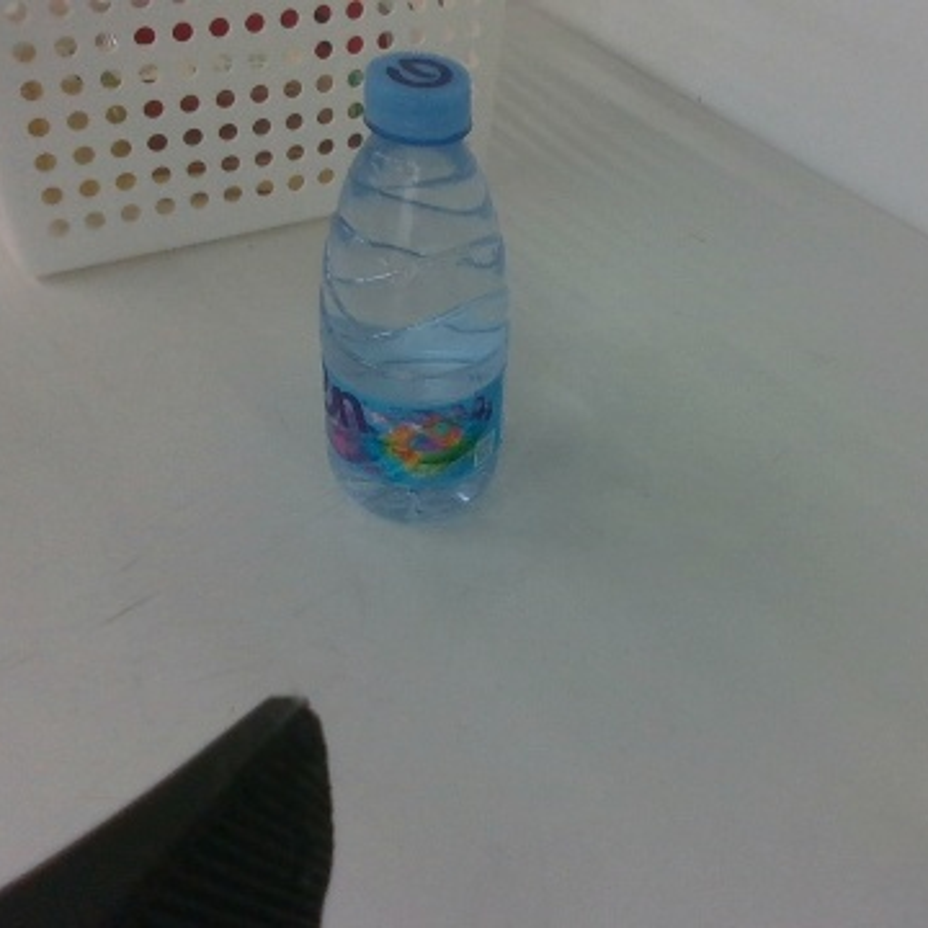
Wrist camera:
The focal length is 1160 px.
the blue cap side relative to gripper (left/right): Left
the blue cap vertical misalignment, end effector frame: Up by 5.6 centimeters
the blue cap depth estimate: 33.8 centimeters
